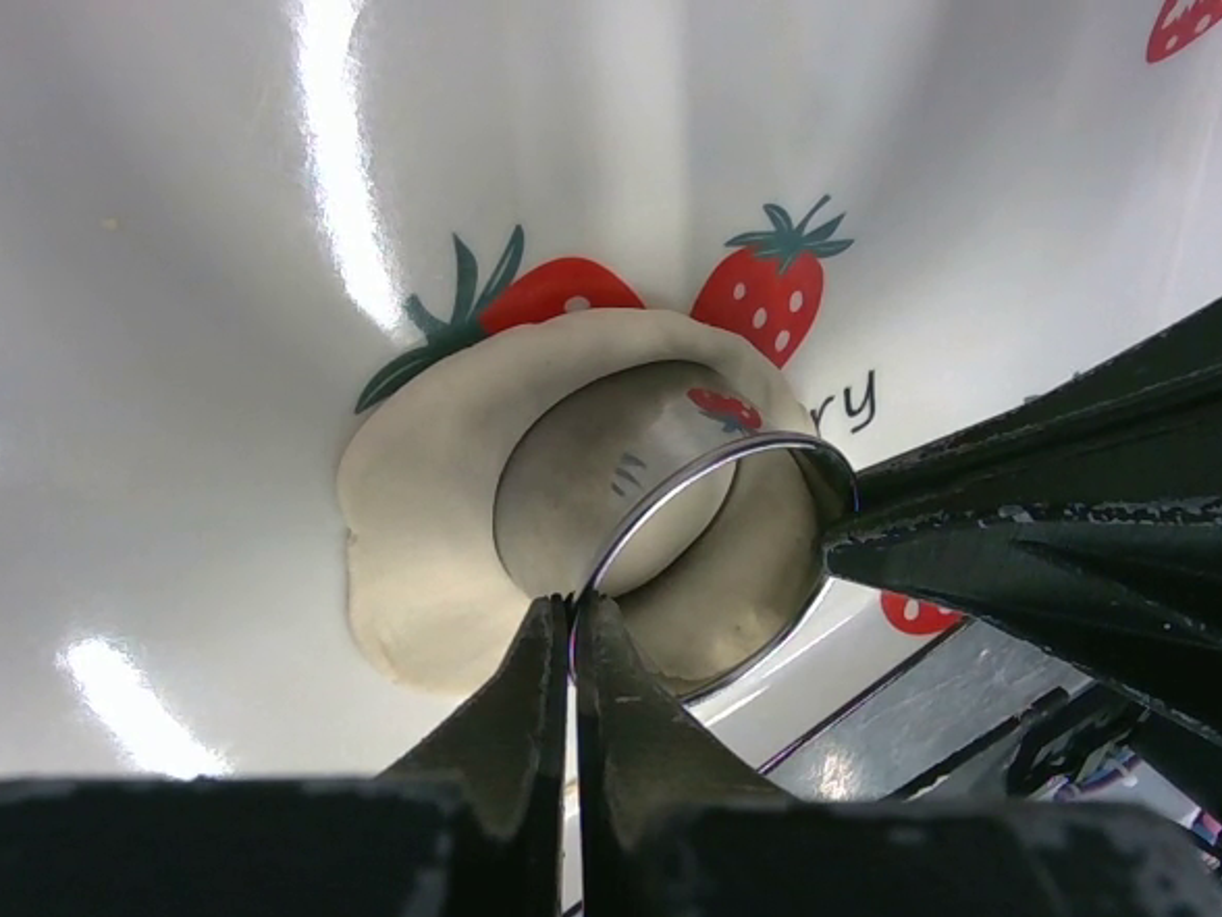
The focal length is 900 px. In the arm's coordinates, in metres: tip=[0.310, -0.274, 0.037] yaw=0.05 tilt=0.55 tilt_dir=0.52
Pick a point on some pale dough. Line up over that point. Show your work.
Pale dough: at (439, 604)
Spot straight below the gripper: (532, 559)
Error right in the picture ≈ -0.014 m
Error up in the picture ≈ -0.014 m
Picture right, in the arm's axes = (cos(yaw), sin(yaw)) = (cos(0.05), sin(0.05)) = (0.999, 0.050)
Picture up, in the arm's axes = (-sin(yaw), cos(yaw)) = (-0.050, 0.999)
Move = error right · picture right + error up · picture up = -0.014 · (0.999, 0.050) + (-0.014) · (-0.050, 0.999) = (-0.013, -0.015) m
Goal = tip + move = (0.310, -0.274) + (-0.013, -0.015) = (0.297, -0.289) m
Distance to move = √((-0.013)² + (-0.015)²) = 0.01985 m
Lined up to begin with (within 0.02 m)? 0.01985 < 0.02, so yes
